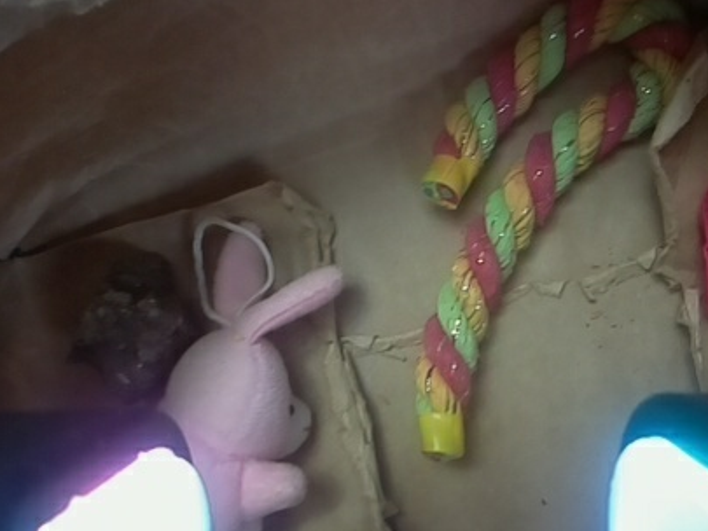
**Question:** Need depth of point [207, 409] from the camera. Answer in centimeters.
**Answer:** about 15.6 centimeters

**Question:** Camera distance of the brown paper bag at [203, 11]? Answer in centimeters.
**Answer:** about 13.3 centimeters

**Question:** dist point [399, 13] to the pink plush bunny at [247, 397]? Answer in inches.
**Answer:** about 4.5 inches

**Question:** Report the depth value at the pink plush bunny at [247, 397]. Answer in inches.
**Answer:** about 6.2 inches

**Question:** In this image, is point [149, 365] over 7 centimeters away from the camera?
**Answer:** yes

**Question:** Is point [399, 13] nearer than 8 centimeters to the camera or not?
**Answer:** no

